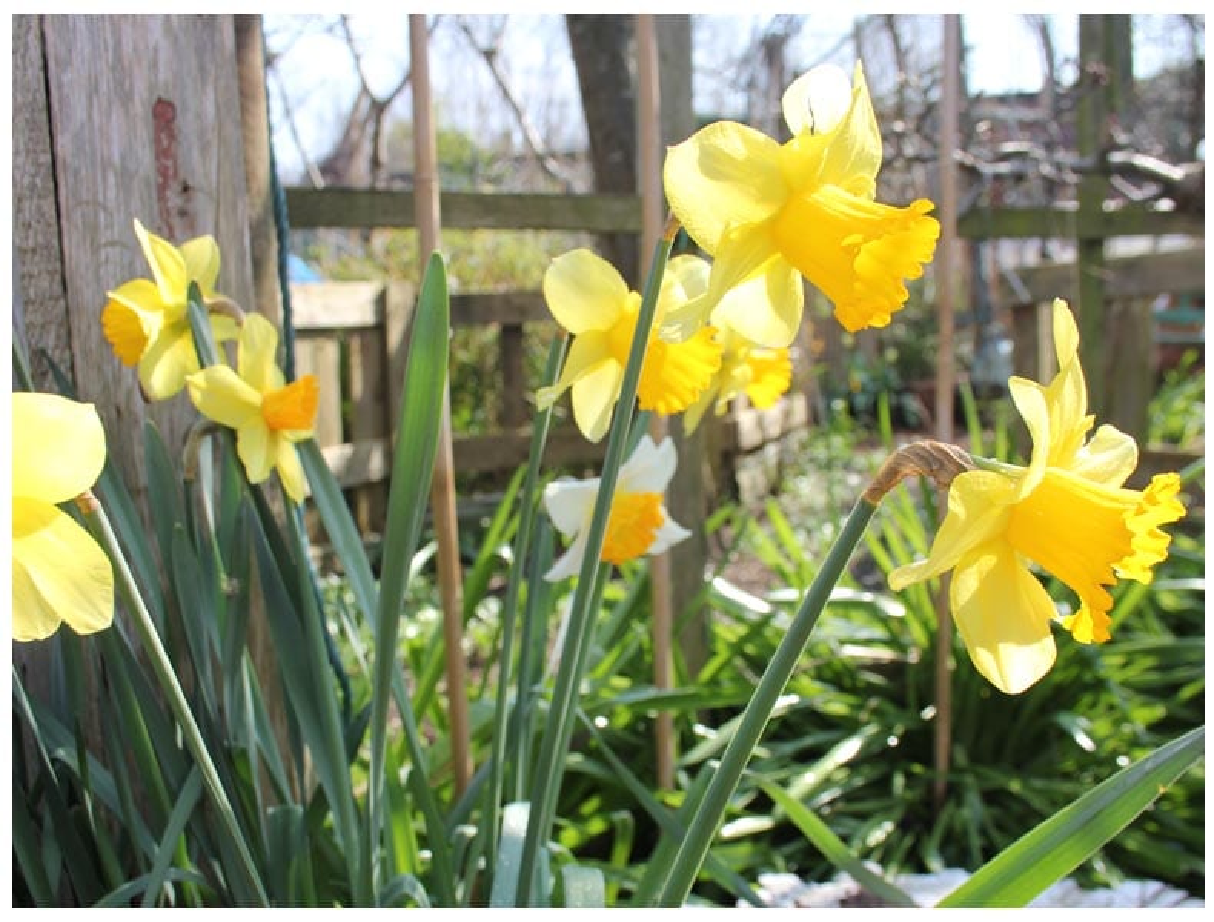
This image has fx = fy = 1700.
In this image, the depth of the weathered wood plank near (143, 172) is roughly 99 centimeters.
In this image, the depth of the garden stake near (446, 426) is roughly 100 centimeters.
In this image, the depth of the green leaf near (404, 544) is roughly 77 centimeters.
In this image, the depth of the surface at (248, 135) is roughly 105 centimeters.
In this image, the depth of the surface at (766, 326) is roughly 72 centimeters.
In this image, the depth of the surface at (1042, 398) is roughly 67 centimeters.
